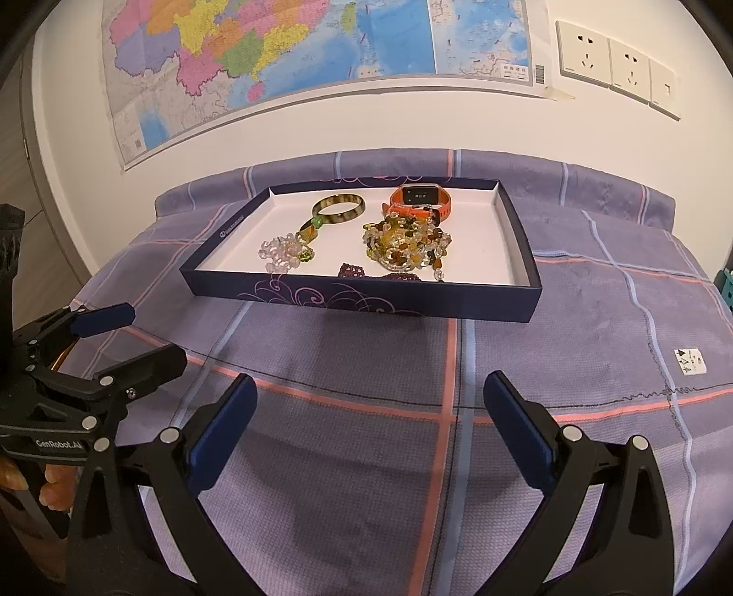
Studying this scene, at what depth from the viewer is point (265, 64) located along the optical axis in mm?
306

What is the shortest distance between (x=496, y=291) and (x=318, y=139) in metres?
0.37

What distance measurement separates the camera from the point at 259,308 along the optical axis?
21.7cm

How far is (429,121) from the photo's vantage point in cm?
33.4

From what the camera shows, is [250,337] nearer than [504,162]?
Yes

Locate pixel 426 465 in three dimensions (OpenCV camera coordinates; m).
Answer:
(0.028, 0.082, 0.117)

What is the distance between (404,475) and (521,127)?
0.42 meters

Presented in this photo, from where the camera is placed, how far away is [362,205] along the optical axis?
1.007 feet

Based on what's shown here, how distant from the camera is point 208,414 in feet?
0.24

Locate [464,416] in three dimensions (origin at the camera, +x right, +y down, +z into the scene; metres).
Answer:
(0.050, 0.064, 0.132)

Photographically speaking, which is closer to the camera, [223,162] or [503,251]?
[503,251]

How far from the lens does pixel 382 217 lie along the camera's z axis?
11.73 inches

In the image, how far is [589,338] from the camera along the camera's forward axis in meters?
0.15

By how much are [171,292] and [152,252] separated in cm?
15.2

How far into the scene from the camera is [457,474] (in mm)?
110

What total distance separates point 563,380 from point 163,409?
10.51 inches

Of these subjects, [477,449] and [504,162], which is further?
[504,162]

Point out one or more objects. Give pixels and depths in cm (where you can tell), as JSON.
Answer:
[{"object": "clear bead bracelet", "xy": [282, 252]}, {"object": "shallow dark blue box tray", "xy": [366, 294], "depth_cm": 18.6}, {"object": "dark red bead strand", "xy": [355, 270]}, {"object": "green-brown bangle", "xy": [338, 205]}, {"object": "orange watch", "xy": [418, 200]}, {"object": "small white label", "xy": [689, 361]}]
